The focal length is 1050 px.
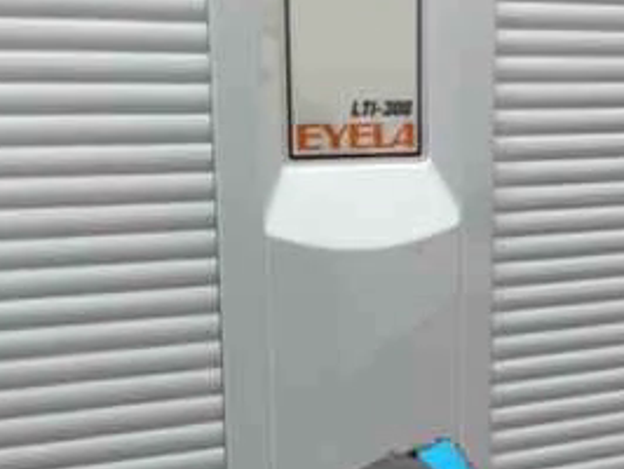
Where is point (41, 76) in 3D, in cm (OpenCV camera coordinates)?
(-4.8, -2.8, 19.0)

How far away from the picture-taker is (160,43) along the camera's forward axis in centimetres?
19.8

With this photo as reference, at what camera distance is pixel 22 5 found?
0.189 m

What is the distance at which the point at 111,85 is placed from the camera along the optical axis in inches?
7.68

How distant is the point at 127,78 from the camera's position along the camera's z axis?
196 mm

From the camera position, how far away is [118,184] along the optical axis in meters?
0.197

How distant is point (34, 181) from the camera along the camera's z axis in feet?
0.628

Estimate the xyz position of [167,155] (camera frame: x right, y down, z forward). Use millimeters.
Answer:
(-27, -15, 200)

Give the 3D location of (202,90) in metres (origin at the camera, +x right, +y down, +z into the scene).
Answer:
(-0.020, -0.027, 0.201)

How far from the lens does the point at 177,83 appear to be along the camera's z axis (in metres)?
0.199

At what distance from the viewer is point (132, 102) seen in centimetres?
19.7

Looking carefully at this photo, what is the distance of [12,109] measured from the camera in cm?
18.9
